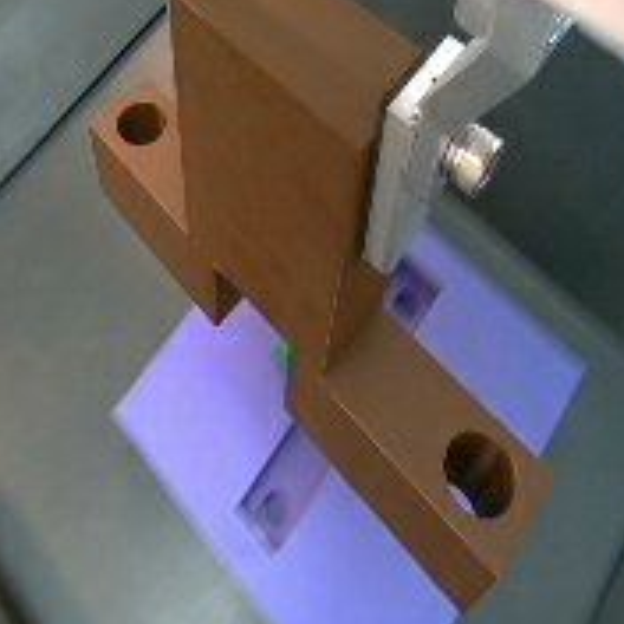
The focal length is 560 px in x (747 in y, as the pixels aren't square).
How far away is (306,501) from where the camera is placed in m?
0.385

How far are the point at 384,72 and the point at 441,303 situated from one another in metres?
0.297

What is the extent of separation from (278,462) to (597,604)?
0.227 m

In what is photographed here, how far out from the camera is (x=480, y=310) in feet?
1.327

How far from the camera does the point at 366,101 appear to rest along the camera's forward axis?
11.6 cm

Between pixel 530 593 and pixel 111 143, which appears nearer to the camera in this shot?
pixel 111 143

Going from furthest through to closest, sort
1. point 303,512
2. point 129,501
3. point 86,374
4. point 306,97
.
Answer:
point 86,374
point 129,501
point 303,512
point 306,97

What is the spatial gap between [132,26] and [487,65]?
20.57 inches

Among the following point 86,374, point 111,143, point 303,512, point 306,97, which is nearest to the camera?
point 306,97

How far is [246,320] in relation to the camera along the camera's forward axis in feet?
1.311

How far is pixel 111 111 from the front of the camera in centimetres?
20.9

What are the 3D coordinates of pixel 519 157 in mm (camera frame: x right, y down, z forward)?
(158, -89, 432)

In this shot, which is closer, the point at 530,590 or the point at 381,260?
the point at 381,260

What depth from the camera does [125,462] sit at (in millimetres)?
423

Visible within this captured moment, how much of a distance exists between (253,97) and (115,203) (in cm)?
11.8

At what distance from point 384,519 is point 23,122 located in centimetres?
46.5

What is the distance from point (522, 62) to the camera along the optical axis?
0.092 m

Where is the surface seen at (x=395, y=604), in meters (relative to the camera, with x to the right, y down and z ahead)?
(0.049, 0.132, 0.349)

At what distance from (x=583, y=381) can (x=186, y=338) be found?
30.4 centimetres

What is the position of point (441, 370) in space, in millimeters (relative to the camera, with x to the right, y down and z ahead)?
(39, 13, 175)

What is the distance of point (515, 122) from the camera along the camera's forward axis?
42.0 cm

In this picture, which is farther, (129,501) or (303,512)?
(129,501)

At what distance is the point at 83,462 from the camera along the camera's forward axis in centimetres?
42.3
